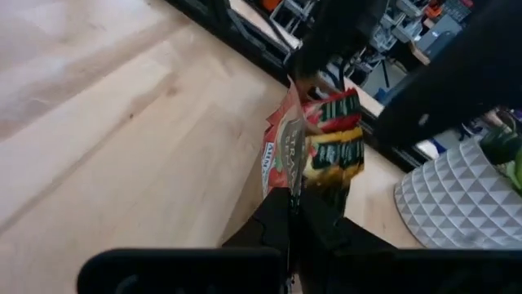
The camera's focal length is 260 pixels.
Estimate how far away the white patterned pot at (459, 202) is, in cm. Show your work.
Actual size ≈ 12.2 cm
Opposite edges: (417, 238), (510, 184)
Size in pixels = √((510 − 417)² + (238 − 184)²) = 108 px
Depth = focal length × actual size ÷ size in pixels = 260 × 12.2 ÷ 108 = 29.4 cm
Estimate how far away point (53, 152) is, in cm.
18.8
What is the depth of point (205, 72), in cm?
33.3
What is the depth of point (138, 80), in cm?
26.8
